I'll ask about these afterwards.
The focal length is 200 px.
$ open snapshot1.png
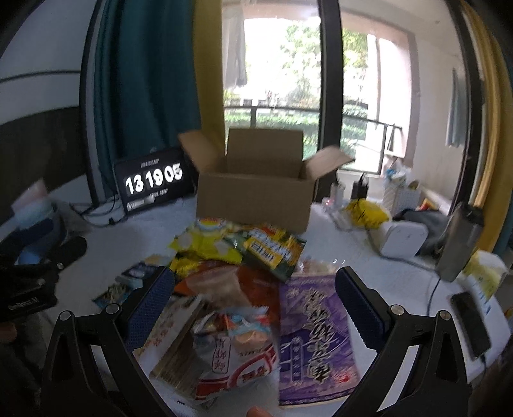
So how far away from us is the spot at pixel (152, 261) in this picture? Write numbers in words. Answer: thirty-three centimetres
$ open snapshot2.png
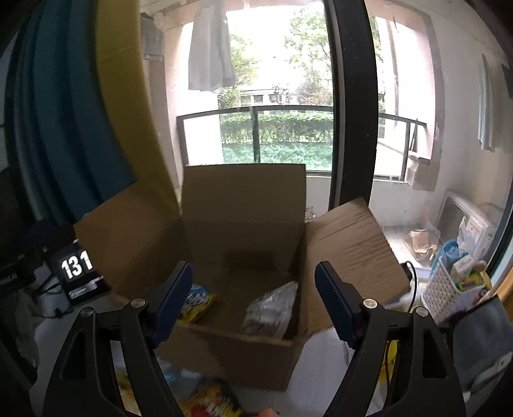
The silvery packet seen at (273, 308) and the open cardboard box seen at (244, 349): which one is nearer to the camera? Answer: the open cardboard box
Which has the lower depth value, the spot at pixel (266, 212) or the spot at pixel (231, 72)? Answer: the spot at pixel (266, 212)
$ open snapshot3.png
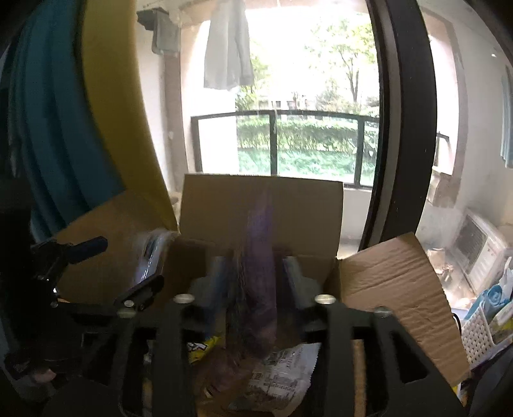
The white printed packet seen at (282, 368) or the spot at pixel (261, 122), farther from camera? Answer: the spot at pixel (261, 122)
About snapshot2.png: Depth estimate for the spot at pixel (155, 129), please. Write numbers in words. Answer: thirty-one centimetres
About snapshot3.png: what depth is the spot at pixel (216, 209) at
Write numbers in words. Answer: thirty-two centimetres
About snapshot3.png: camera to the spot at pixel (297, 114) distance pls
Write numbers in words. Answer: one hundred fifty centimetres
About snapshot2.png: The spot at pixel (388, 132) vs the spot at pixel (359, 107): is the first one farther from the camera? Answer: yep
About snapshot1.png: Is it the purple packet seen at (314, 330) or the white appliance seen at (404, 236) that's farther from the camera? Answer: the white appliance
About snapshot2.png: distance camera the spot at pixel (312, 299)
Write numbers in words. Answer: twenty-one centimetres
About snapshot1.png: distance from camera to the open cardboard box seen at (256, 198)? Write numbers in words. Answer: forty-four centimetres
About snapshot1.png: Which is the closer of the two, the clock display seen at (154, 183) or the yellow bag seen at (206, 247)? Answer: the yellow bag
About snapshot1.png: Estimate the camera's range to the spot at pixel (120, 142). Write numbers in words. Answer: fifty-eight centimetres
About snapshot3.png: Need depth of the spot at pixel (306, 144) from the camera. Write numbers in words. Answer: one hundred fifty-nine centimetres
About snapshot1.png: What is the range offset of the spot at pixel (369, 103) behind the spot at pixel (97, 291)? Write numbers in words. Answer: one hundred forty-nine centimetres
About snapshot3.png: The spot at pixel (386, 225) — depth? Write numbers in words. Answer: twenty-four centimetres
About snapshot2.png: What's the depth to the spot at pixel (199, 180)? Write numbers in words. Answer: forty-one centimetres
